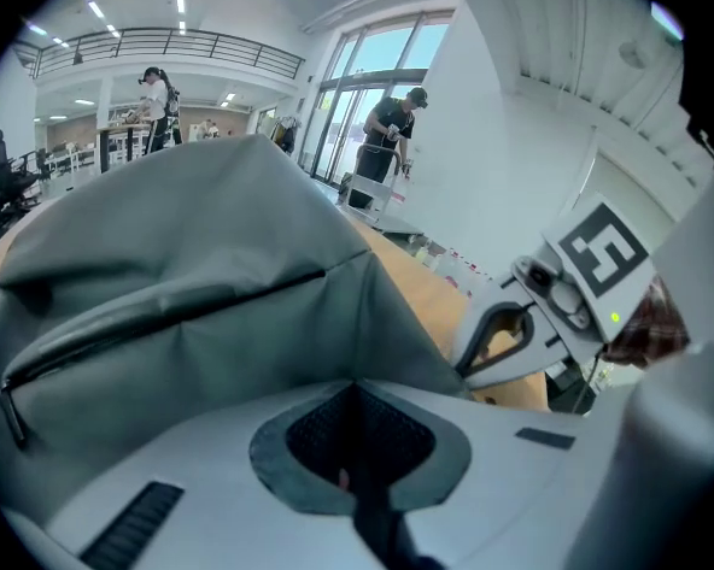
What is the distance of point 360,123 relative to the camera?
299.0 cm

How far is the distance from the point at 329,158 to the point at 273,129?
2.220 meters

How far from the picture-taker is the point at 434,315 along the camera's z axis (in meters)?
0.267

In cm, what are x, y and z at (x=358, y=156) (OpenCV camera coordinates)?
(2.5, -130.8, 161.9)

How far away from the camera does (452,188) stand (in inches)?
79.62

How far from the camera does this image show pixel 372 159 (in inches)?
69.06

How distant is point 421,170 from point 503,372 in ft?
9.230

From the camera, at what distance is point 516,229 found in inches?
64.07

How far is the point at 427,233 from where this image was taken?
238.9 cm

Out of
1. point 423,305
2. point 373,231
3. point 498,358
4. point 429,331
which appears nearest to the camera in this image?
point 498,358

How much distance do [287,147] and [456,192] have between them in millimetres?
4552

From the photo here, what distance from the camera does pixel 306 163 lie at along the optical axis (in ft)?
14.108

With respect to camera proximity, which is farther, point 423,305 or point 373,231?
point 373,231

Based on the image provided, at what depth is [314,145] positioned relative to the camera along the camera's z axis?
3977 millimetres

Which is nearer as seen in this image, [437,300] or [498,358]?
[498,358]

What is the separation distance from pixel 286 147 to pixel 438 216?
4.522 metres

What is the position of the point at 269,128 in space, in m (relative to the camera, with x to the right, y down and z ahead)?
(-2.525, -4.640, 4.044)

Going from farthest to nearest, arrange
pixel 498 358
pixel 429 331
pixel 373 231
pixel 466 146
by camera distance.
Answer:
pixel 466 146
pixel 373 231
pixel 429 331
pixel 498 358

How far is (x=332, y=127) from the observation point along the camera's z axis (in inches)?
136.89

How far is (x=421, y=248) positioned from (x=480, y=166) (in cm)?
127.0

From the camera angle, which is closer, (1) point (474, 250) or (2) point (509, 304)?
(2) point (509, 304)

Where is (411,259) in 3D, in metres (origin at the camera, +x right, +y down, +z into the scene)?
(0.128, -0.060, 0.415)

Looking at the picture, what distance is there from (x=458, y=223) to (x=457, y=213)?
0.125 m
